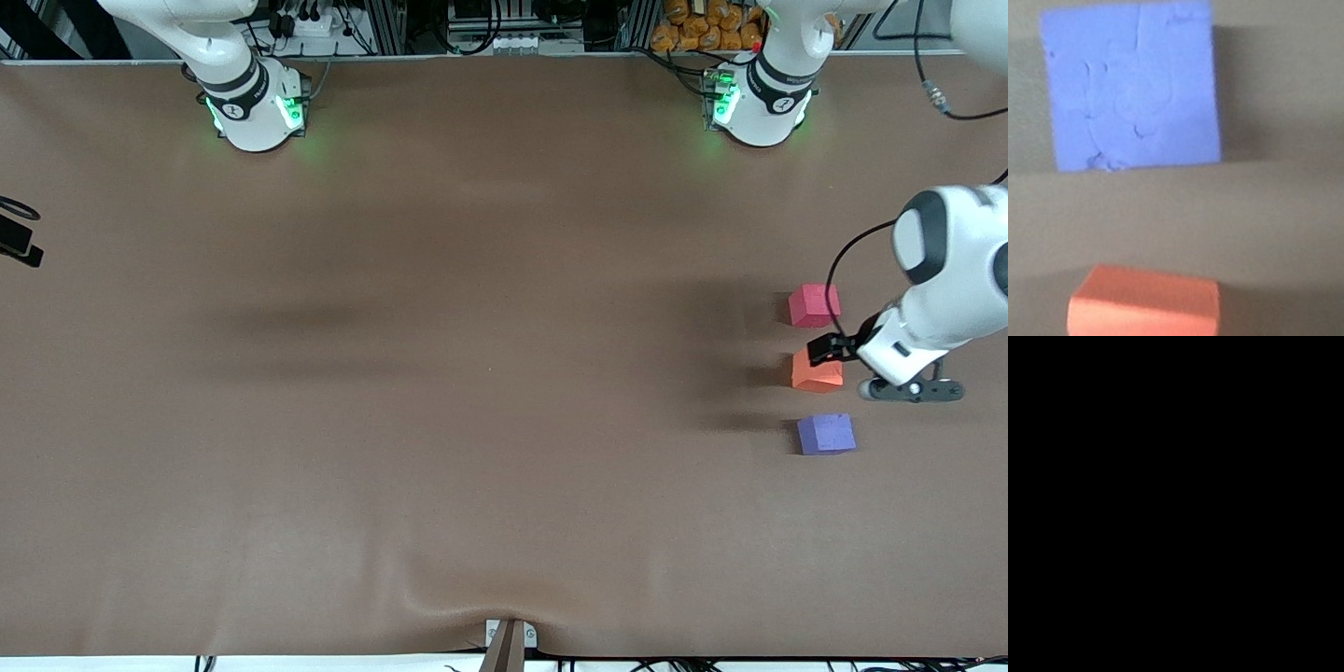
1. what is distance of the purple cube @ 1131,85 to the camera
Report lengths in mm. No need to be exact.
227 millimeters
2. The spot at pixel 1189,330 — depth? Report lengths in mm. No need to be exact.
233 millimeters
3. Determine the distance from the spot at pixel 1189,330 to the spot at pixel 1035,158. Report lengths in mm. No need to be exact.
113 millimeters
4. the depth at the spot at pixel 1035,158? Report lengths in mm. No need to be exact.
289 millimeters
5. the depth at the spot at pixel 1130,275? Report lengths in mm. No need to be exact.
281 millimeters
